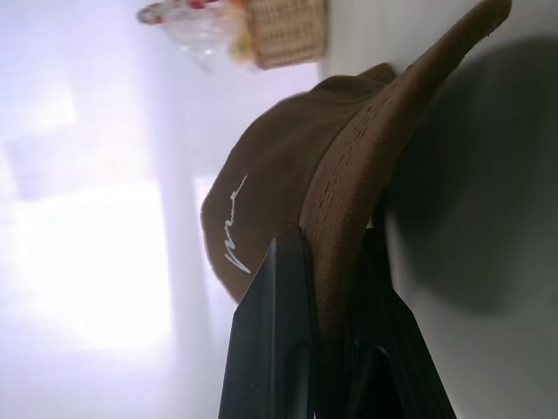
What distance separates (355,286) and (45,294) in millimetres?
935

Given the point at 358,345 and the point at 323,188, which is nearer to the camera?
the point at 358,345

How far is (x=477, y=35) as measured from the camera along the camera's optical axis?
69 mm

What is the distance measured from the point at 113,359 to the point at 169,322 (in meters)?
0.17

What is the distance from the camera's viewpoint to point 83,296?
31.21 inches

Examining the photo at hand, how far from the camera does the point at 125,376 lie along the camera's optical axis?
32.22 inches

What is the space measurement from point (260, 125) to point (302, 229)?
94mm

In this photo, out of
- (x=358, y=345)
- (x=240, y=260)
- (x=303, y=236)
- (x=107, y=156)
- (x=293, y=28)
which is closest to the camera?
(x=358, y=345)

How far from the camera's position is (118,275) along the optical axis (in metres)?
0.78

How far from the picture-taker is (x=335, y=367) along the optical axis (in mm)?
63

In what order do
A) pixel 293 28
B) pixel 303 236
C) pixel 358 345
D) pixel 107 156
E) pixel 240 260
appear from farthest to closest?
pixel 107 156 → pixel 293 28 → pixel 240 260 → pixel 303 236 → pixel 358 345

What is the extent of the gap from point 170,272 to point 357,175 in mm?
758

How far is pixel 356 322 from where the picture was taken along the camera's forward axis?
0.06 meters

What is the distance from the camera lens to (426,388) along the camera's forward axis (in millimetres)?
57

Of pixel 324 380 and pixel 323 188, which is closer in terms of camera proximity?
pixel 324 380

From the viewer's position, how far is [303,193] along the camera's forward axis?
0.12m

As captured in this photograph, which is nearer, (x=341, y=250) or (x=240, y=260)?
(x=341, y=250)

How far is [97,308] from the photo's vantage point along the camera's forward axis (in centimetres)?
79.8

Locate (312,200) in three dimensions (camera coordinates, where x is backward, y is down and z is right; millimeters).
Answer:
(-99, -3, 10)

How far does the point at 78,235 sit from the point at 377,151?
85.3 cm

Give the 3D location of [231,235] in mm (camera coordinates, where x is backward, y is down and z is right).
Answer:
(-156, 11, -21)

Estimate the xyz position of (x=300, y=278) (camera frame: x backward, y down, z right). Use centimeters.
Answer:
(-6.8, 1.3, 0.4)

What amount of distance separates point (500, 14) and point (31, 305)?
998 mm
